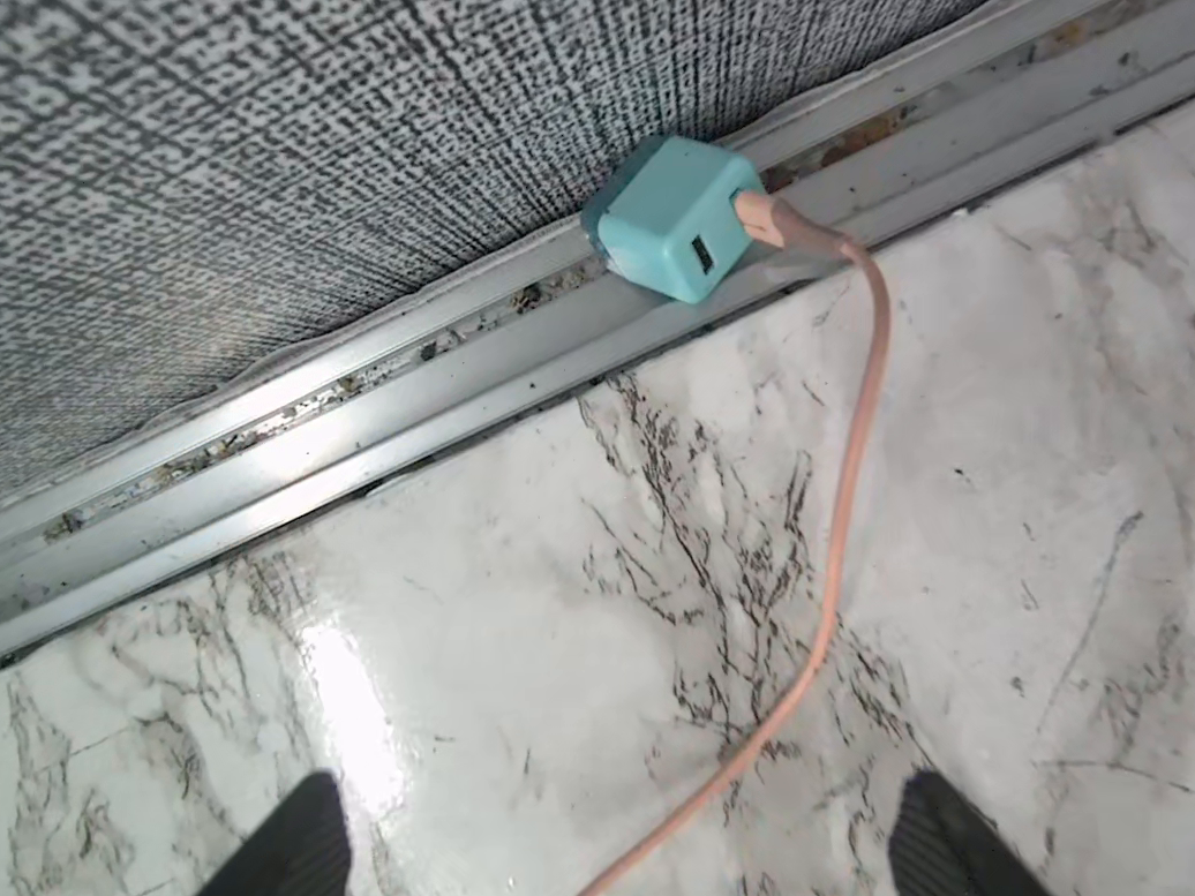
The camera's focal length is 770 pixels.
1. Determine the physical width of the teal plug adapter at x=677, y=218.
about 1.8 inches
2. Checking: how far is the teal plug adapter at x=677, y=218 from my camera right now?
about 8.4 inches
